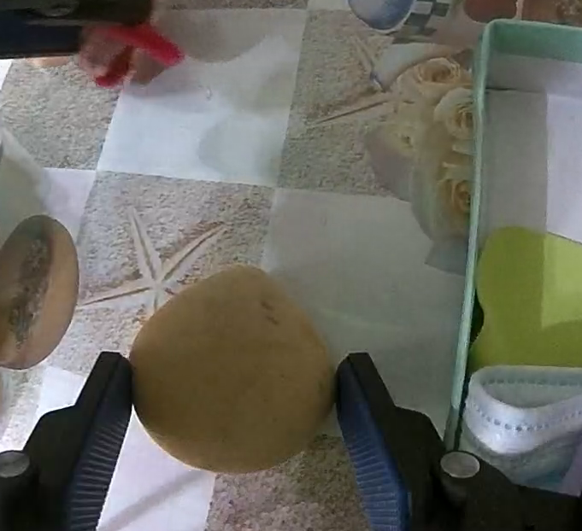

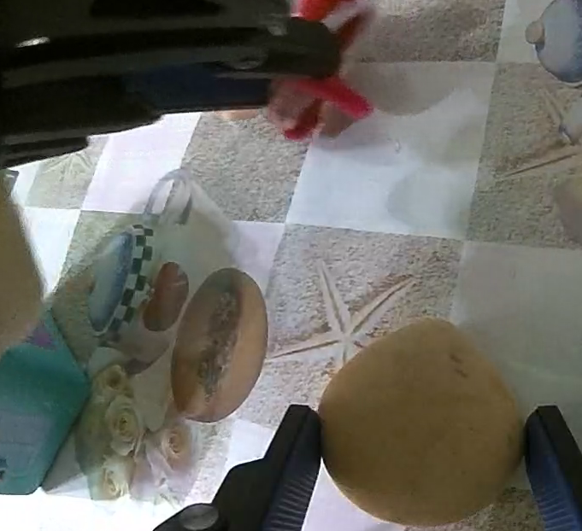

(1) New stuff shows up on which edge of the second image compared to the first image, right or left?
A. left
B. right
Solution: A
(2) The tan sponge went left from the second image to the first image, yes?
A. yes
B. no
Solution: A
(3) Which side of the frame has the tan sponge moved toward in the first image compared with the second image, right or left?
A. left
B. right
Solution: A
